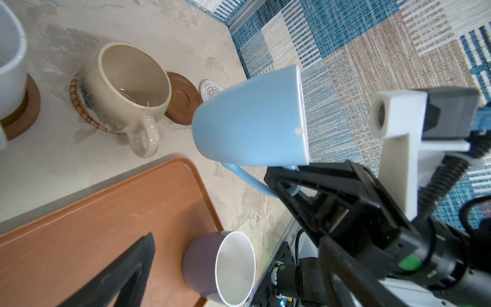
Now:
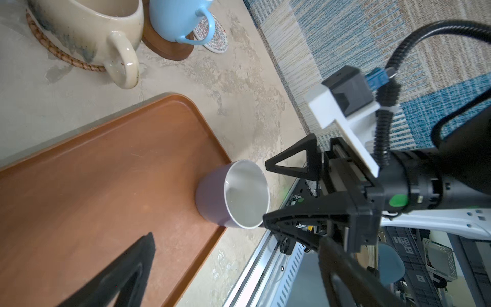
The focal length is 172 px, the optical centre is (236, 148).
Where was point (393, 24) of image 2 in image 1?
[363, 119]
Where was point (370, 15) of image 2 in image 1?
[345, 108]
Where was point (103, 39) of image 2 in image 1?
[134, 121]
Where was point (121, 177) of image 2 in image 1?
[116, 238]
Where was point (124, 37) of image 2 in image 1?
[152, 120]
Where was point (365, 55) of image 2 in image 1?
[342, 137]
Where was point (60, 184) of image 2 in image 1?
[58, 245]
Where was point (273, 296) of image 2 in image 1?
out of view
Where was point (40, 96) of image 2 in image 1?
[62, 156]
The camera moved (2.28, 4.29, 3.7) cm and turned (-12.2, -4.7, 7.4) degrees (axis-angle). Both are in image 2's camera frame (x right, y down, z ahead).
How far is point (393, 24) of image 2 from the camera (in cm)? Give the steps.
In image 1: (363, 119)
Lens distortion: small, but non-square pixels can throw off triangulation
Depth ≈ 41.8 cm
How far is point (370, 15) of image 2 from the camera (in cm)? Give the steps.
In image 1: (345, 108)
Lens distortion: small, but non-square pixels can throw off triangulation
Depth ≈ 43.5 cm
